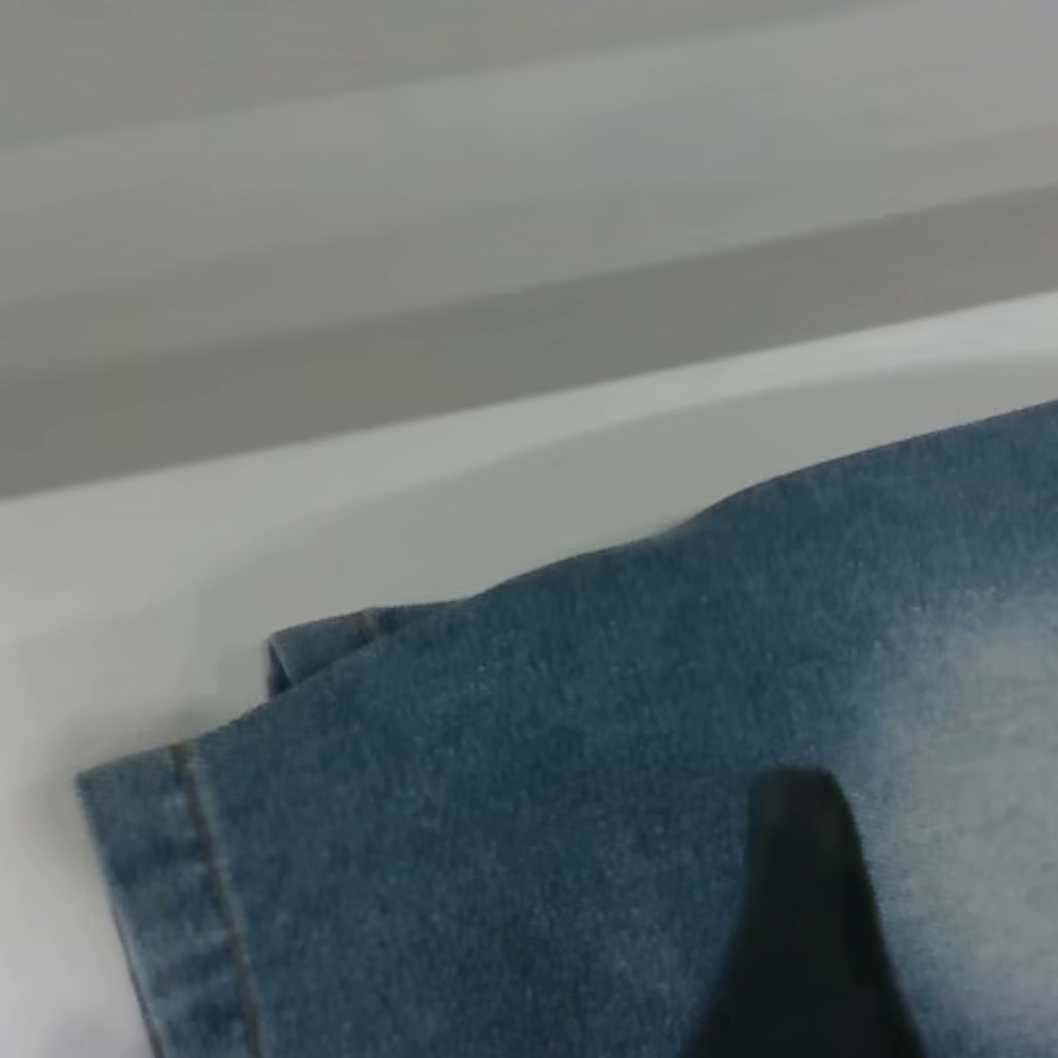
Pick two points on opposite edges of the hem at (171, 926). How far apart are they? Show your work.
Real size ≈ 2.0 cm
Opposite edges: (122, 938), (229, 914)
Apparent size = √((229 - 122)² + (938 - 914)²) = 110 px
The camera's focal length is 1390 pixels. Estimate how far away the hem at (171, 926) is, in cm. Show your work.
Depth = focal length × real size / apparent size = 1390 × 2.0 / 110 = 25.3 cm
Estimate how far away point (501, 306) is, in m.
0.324
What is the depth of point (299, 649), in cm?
27.2
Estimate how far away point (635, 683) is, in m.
0.263
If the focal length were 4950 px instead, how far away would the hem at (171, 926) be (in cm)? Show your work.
Depth = focal length × real size / apparent size = 4950 × 2.0 / 110 = 90.0 cm
